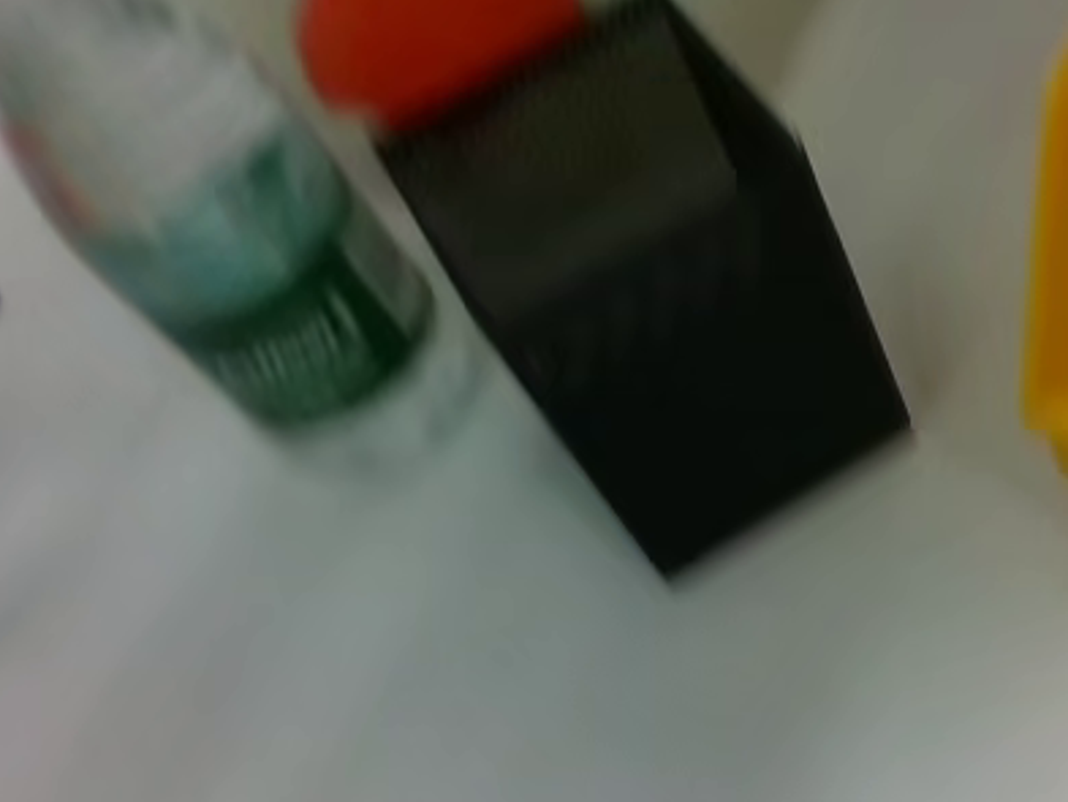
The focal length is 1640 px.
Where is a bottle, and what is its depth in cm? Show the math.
Location: (197, 183)
Edge pixels: (58, 227), (243, 59)
Size in the image = √((243 − 58)² + (227 − 59)²) = 250 px
Actual size ≈ 5.4 cm
Depth = focal length × actual size / size in the image = 1640 × 5.4 / 250 = 35.4 cm
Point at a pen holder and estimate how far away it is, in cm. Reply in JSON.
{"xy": [659, 316], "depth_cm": 32.6}
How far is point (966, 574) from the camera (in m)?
0.37
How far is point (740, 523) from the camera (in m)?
0.39
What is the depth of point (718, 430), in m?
0.36
